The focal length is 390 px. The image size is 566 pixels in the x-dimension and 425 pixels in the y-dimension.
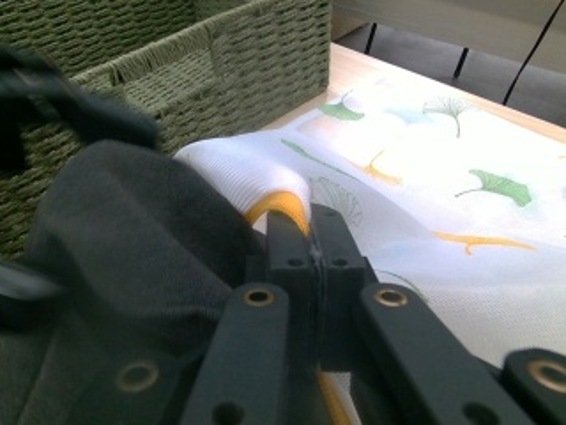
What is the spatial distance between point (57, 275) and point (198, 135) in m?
0.27

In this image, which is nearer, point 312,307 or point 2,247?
point 312,307

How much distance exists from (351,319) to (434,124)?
360mm

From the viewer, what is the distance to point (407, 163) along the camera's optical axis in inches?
14.06

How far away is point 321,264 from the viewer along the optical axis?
8.3 centimetres

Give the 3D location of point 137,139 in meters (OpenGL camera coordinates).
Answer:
(-0.066, 0.033, -0.170)

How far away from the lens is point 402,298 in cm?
7.2

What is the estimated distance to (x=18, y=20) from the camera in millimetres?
408

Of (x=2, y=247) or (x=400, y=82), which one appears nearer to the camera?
(x=2, y=247)

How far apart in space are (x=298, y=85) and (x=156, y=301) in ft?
1.17

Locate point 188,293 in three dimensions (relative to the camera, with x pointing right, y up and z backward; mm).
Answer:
(-23, -19, -91)

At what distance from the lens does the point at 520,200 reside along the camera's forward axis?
32.0cm

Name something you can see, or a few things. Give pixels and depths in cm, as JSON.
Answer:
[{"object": "dark garment", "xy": [131, 231], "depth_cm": 9.3}]

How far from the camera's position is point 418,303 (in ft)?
0.23

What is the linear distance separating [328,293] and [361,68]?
0.45 meters

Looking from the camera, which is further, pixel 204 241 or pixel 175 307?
pixel 204 241

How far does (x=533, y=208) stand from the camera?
314 mm

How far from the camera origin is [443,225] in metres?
0.31
